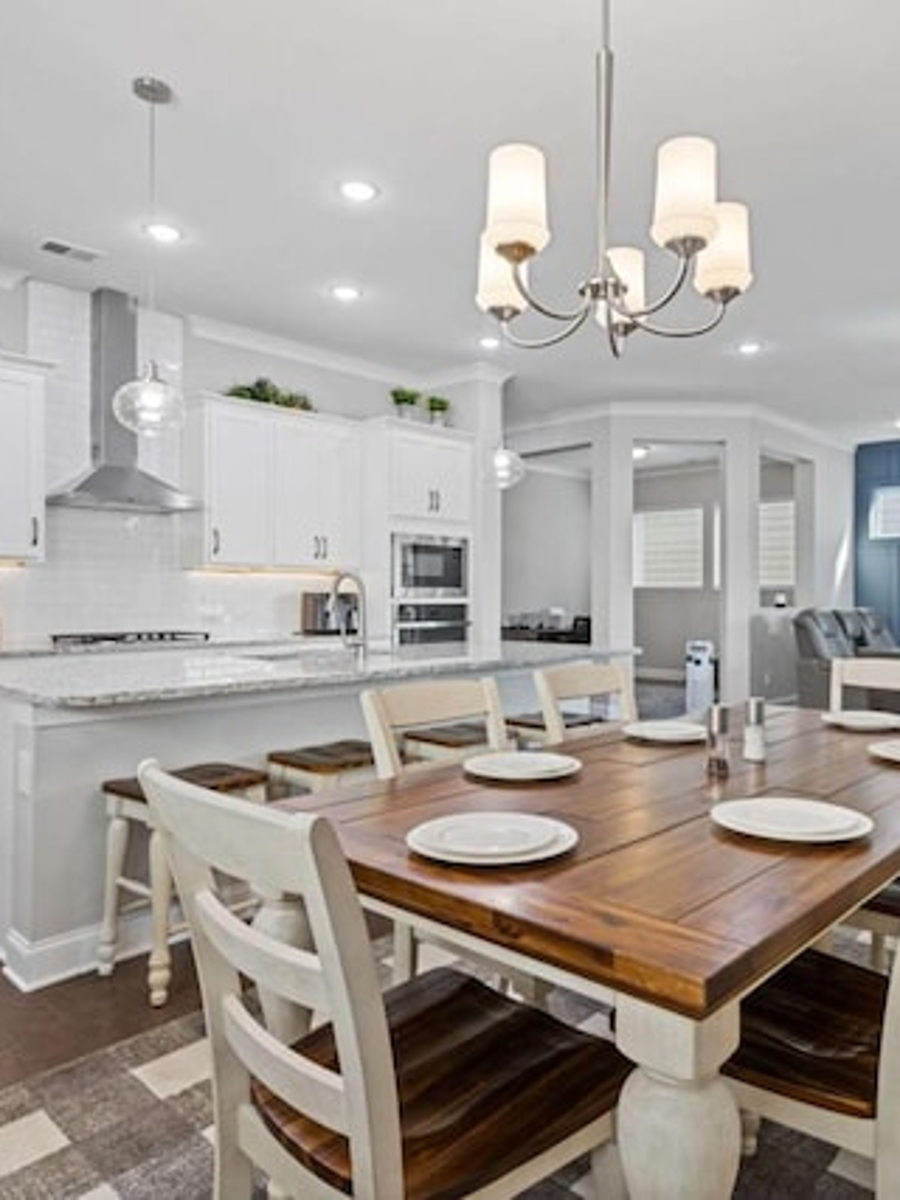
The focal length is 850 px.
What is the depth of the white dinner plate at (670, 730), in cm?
227.7
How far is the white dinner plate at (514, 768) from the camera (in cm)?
188.5
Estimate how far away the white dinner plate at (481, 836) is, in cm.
135.0
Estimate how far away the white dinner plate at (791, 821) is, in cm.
145.9
